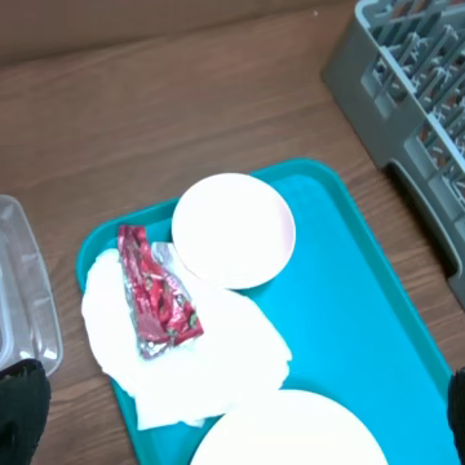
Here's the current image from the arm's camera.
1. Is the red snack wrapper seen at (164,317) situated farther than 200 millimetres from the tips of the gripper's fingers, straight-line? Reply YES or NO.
YES
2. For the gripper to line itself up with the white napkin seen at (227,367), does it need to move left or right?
left
